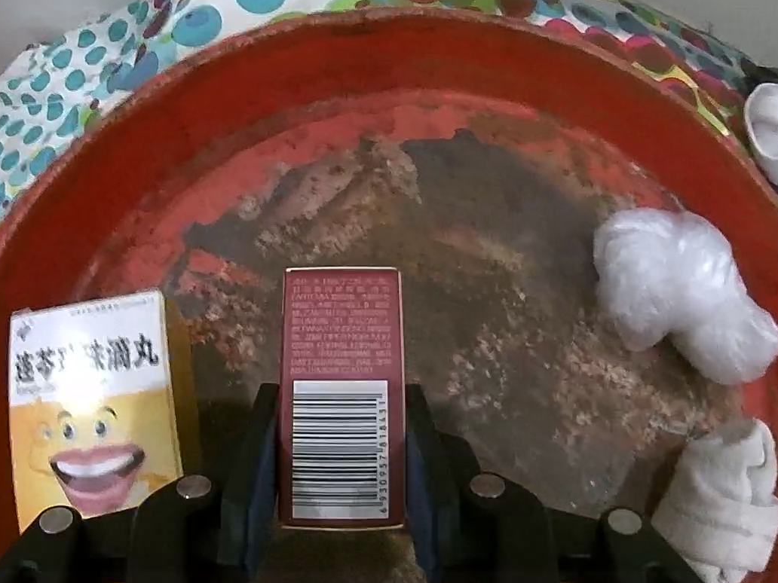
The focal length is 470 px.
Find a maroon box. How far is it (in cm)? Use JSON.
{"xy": [341, 373], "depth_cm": 10.4}
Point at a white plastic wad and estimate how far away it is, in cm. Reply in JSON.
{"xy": [683, 290], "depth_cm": 11.7}
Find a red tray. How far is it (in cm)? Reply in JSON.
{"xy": [494, 49], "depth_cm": 16.5}
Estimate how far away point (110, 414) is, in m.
0.10
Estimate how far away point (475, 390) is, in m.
0.14
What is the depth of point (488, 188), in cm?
16.7
